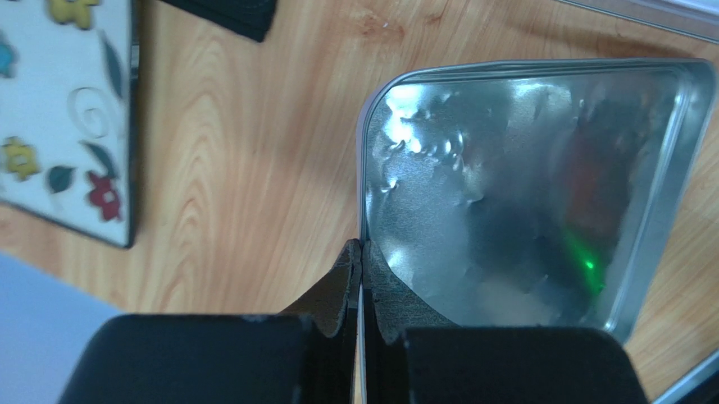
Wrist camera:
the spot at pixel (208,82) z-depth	24 cm
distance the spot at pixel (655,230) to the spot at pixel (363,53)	20 cm
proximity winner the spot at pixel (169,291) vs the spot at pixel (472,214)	the spot at pixel (472,214)
